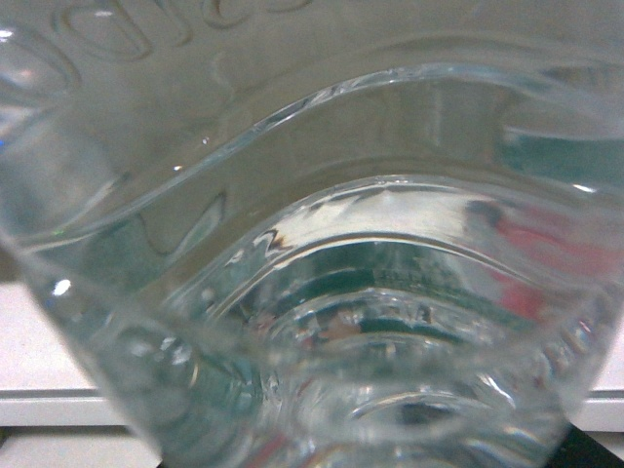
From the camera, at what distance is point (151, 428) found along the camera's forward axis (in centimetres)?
21.2

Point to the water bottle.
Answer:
[312,292]
